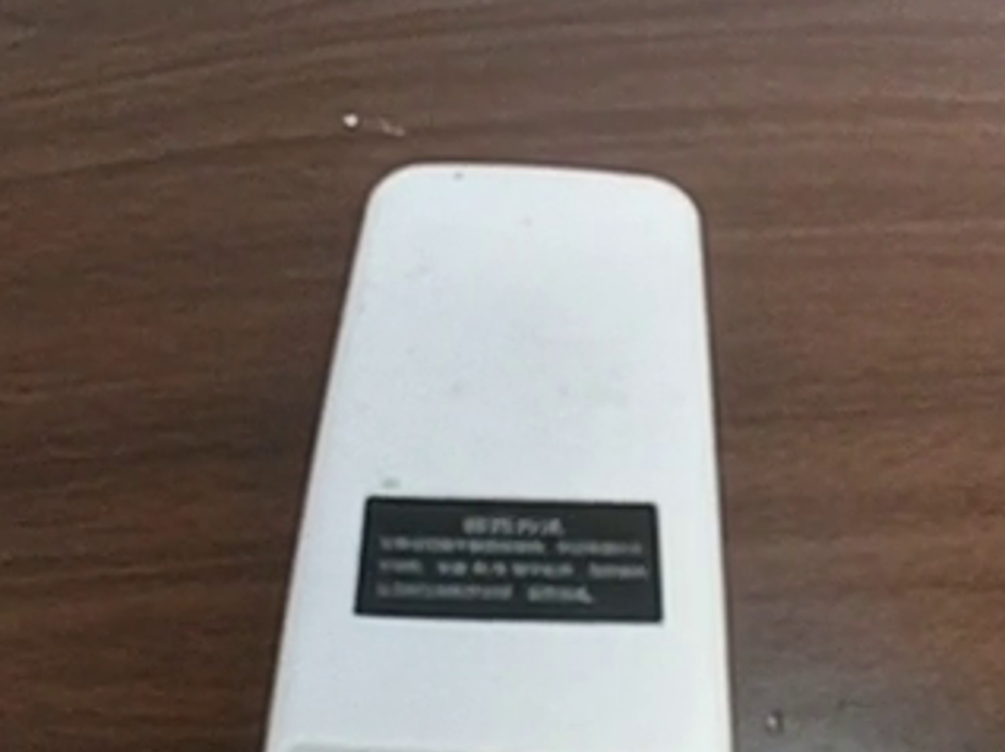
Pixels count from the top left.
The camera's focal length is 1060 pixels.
depth from camera for the dark label at x=507, y=560
Roughly is fine. Tell me briefly.
5 inches, roughly.
